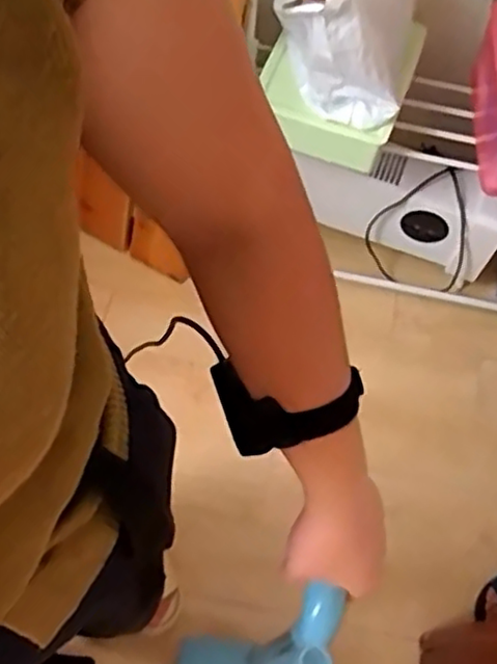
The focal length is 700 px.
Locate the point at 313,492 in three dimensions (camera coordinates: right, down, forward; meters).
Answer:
(0.042, 0.103, 0.442)

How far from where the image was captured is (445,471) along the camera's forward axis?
4.496ft

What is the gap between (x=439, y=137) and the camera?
127.5 cm

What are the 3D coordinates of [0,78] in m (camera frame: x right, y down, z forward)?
(-0.066, -0.068, 0.191)

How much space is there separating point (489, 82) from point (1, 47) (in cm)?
121.1

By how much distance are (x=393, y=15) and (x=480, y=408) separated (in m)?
0.770

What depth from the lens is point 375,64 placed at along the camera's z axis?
3.553ft

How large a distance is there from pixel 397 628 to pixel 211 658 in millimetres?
354

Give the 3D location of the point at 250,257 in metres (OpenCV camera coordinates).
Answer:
(0.001, -0.037, 0.350)

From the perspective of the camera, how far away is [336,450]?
1.398 ft

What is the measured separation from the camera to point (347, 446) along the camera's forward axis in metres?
0.430

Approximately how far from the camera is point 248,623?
48.16 inches

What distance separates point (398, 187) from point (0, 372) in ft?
4.159

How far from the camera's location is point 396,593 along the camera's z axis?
124.5cm

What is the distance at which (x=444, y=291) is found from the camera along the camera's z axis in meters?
1.491

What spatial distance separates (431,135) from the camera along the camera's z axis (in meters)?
1.278

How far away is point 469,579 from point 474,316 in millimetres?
542

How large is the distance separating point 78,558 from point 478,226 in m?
1.180
